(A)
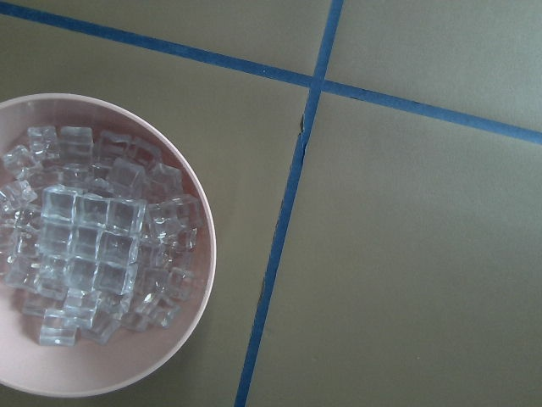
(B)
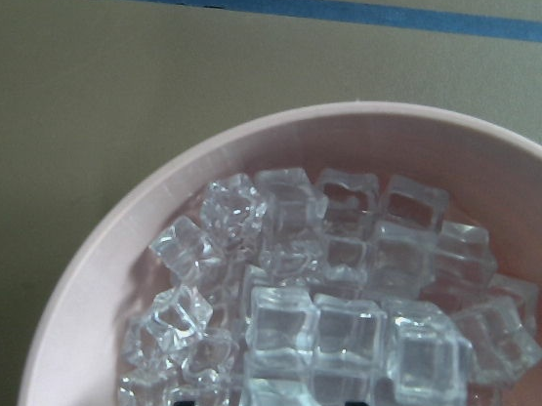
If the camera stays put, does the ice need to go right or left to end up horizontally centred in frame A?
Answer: right
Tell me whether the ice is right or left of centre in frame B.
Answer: right
